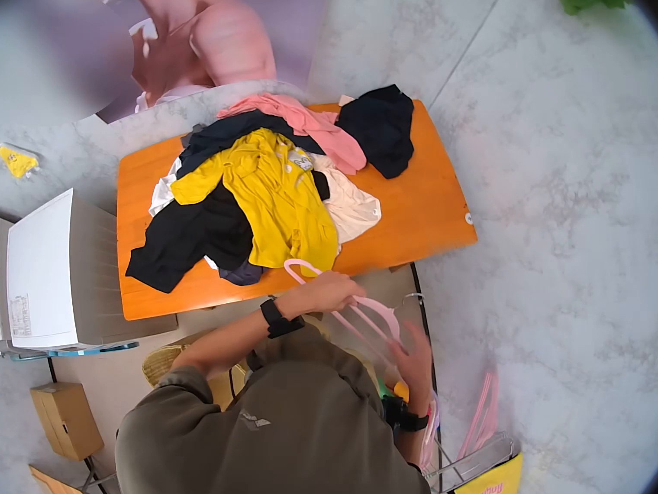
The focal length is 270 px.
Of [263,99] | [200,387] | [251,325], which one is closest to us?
[200,387]

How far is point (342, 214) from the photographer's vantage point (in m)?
0.76

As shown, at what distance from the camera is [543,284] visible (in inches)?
23.61

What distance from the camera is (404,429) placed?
0.40m

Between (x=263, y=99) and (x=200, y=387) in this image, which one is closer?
(x=200, y=387)

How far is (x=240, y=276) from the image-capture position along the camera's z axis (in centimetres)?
66.8

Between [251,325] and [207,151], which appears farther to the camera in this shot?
[207,151]

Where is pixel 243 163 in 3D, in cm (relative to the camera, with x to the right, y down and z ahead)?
(-21.5, -21.4, 62.8)

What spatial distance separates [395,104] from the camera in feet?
2.62

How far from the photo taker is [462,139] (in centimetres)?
83.9

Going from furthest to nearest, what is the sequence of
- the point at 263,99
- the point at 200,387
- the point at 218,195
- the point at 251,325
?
1. the point at 263,99
2. the point at 218,195
3. the point at 251,325
4. the point at 200,387

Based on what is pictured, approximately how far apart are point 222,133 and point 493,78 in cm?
83.0

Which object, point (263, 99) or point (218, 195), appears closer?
point (218, 195)

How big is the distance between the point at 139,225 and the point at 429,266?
1.32 meters

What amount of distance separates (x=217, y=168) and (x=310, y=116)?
0.29 meters

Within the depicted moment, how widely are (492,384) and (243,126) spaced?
3.980 feet

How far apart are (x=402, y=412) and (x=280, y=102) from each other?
0.83 meters

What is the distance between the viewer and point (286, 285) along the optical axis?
0.73 m

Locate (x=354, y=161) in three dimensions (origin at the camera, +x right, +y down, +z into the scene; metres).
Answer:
(0.077, -0.248, 0.752)

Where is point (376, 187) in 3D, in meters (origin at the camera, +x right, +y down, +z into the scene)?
(0.148, -0.182, 0.801)

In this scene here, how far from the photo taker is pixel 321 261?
2.320 ft

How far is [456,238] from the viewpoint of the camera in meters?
0.83

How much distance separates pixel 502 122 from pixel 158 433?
3.185ft
